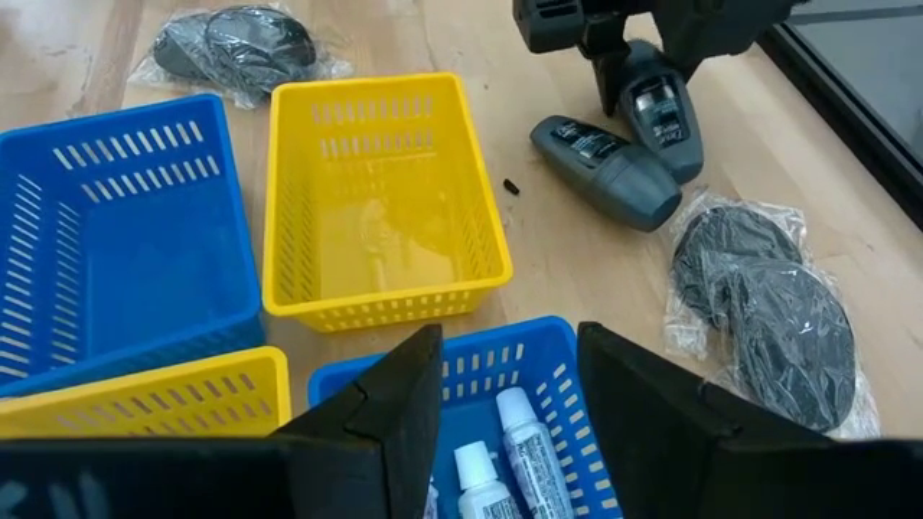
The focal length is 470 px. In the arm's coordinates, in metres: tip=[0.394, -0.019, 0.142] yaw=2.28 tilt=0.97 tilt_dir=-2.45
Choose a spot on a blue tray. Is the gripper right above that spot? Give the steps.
Blue tray: pixel (130, 297)
Where the gripper would land: (482, 460)
Offset right in the image ~ -0.196 m
Offset up in the image ~ 0.086 m
Image right, in the arm's axes = (cos(yaw), sin(yaw)) = (cos(2.28), sin(2.28)) = (-0.651, 0.759)
Image up, in the arm's axes = (-sin(yaw), cos(yaw)) = (-0.759, -0.651)
Move = offset right * image right + offset up * image up = -0.196 * (-0.651, 0.759) + 0.086 * (-0.759, -0.651) = (0.062, -0.205) m
Goal = tip + move = (0.394, -0.019) + (0.062, -0.205) = (0.456, -0.224) m
Distance to move = sqrt(0.062**2 + (-0.205)**2) = 0.214 m
Lined up (within 0.02 m)? 0.214 >= 0.02, so no
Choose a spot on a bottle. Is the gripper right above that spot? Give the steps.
Bottle: pixel (527, 437)
Where the gripper would land: (482, 460)
Offset right in the image ~ 0.021 m
Offset up in the image ~ 0.010 m
Image right, in the arm's axes = (cos(yaw), sin(yaw)) = (cos(2.28), sin(2.28)) = (-0.651, 0.759)
Image up, in the arm's axes = (-sin(yaw), cos(yaw)) = (-0.759, -0.651)
Move = offset right * image right + offset up * image up = 0.021 * (-0.651, 0.759) + 0.010 * (-0.759, -0.651) = (-0.021, 0.009) m
Goal = tip + move = (0.394, -0.019) + (-0.021, 0.009) = (0.373, -0.010) m
Distance to move = sqrt((-0.021)**2 + 0.009**2) = 0.023 m
Lined up (within 0.02 m)? 0.023 >= 0.02, so no
